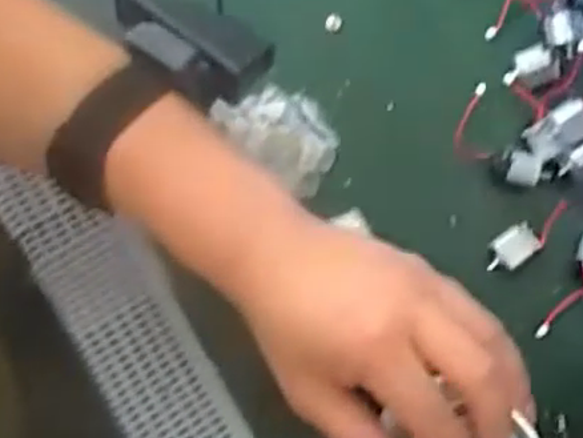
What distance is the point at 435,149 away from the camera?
0.437 m

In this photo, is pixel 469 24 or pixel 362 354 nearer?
pixel 362 354

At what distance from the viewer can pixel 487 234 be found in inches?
17.11

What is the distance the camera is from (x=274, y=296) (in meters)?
0.331

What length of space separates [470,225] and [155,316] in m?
0.163

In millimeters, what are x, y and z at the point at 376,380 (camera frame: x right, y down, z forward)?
(31, 59, 315)

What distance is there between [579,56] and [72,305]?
28.3 centimetres

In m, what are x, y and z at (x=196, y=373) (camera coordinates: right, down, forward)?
(-0.044, 0.072, 0.413)

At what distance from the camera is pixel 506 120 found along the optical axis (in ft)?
1.425

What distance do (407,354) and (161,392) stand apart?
0.142 m

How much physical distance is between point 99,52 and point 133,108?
27 millimetres

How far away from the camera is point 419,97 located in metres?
0.443

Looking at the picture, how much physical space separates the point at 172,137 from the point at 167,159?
0.034ft

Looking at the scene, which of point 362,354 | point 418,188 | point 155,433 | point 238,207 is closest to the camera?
point 362,354

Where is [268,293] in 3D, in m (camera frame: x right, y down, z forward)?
(-0.009, 0.028, 0.332)

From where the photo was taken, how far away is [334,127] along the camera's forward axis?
445mm

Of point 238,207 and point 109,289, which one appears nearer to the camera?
point 238,207

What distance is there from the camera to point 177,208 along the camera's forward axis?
35.2 cm

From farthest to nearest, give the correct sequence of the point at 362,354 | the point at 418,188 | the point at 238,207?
the point at 418,188 → the point at 238,207 → the point at 362,354

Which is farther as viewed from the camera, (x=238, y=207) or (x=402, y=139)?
(x=402, y=139)

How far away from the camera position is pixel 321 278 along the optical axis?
32.9 centimetres

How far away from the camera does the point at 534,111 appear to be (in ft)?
1.419

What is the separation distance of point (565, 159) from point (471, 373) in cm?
15.3
